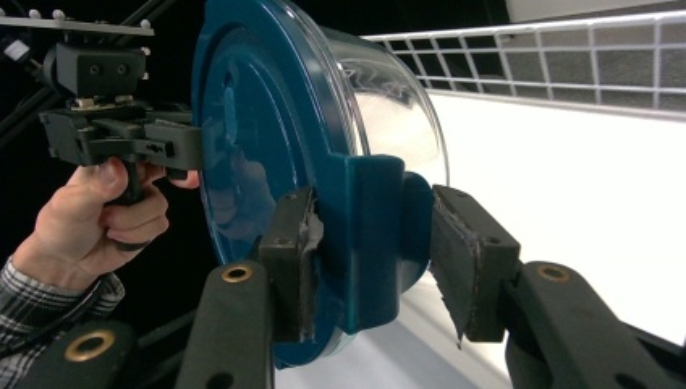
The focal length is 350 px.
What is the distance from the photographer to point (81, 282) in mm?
312

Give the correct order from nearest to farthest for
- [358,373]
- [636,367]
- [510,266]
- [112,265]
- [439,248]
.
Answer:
[636,367] < [510,266] < [439,248] < [112,265] < [358,373]

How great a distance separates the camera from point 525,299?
0.211 feet

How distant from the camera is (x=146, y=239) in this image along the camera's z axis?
0.29 meters

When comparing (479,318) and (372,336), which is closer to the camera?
(479,318)

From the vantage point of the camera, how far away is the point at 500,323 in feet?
0.24

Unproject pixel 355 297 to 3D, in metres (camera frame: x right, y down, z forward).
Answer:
(0.003, 0.026, 0.090)

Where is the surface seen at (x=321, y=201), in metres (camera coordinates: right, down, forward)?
(-0.006, 0.002, 0.095)

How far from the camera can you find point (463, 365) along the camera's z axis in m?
0.32

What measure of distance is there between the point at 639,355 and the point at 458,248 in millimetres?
34

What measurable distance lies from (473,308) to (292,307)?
0.04 m

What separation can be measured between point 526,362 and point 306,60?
0.282ft

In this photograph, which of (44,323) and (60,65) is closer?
(60,65)

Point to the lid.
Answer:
(259, 120)

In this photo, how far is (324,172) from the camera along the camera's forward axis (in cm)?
9.2

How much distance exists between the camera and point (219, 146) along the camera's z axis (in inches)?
7.96

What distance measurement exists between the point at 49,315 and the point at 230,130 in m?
0.28

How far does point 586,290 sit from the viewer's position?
0.203 ft
